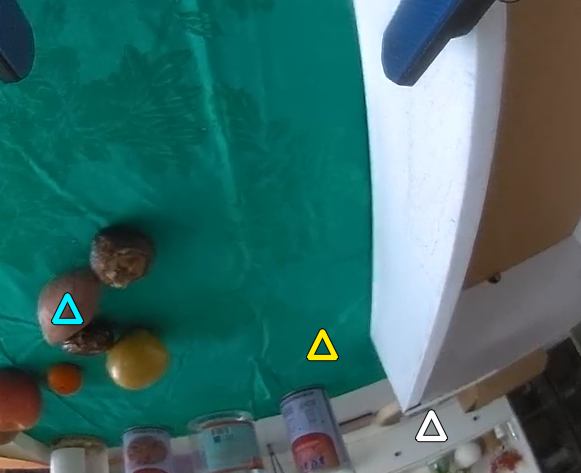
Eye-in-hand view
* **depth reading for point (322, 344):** 44.4 cm
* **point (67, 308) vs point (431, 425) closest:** point (67, 308)
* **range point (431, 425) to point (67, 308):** 285.8 cm
